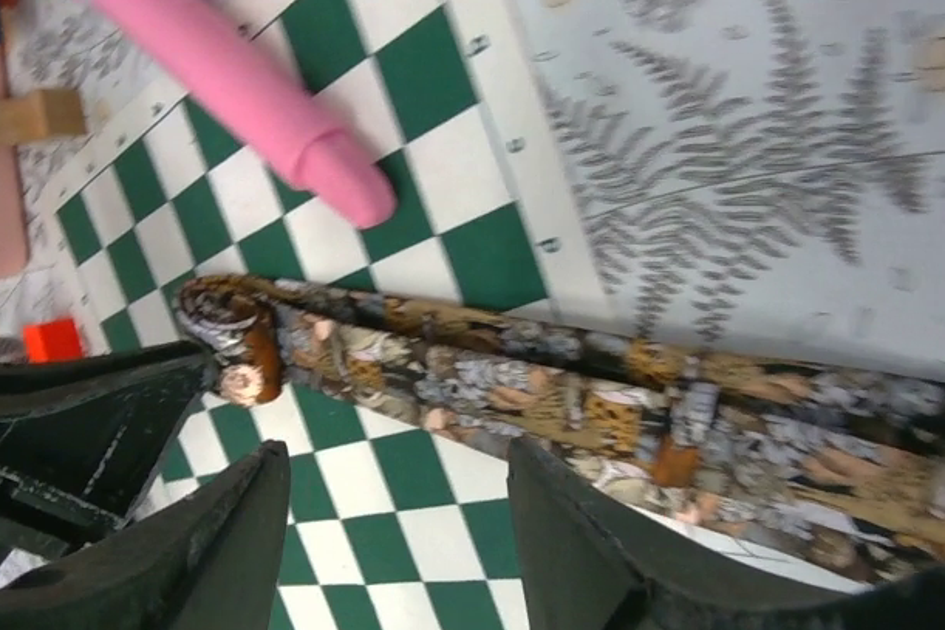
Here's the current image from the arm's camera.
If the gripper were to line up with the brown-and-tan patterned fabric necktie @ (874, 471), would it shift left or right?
right
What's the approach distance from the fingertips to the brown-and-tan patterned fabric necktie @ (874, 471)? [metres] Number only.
0.017
